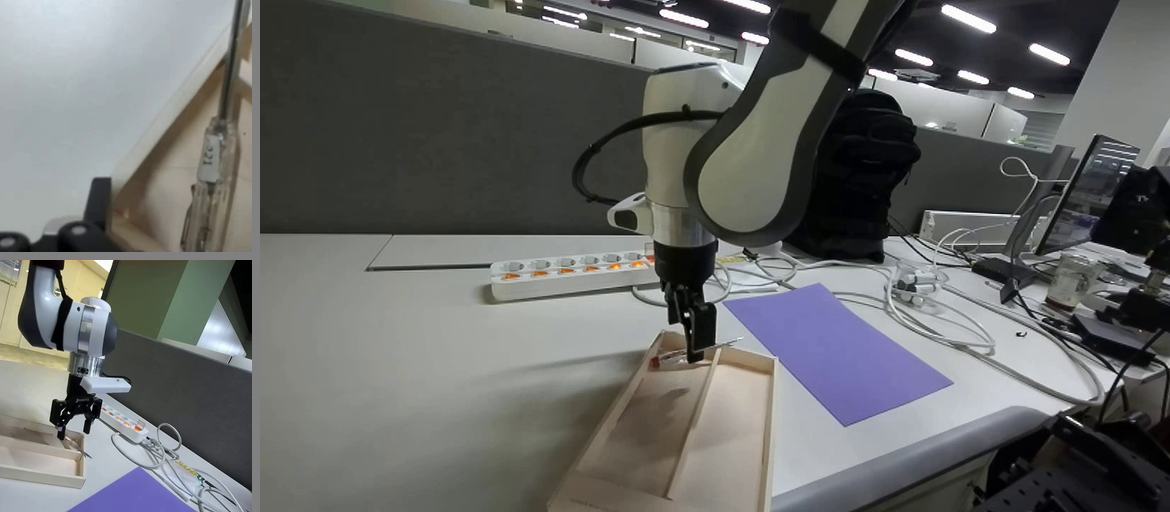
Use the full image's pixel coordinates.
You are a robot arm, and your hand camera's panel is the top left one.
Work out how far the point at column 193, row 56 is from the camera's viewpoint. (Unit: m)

0.195 m.

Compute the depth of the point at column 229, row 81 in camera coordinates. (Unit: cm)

18.5 cm.

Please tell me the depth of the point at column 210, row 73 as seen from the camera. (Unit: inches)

7.6 in.

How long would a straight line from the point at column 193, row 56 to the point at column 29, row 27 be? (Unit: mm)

77 mm.

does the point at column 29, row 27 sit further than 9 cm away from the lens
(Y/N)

Y.

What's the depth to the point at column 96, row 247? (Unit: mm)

109 mm.

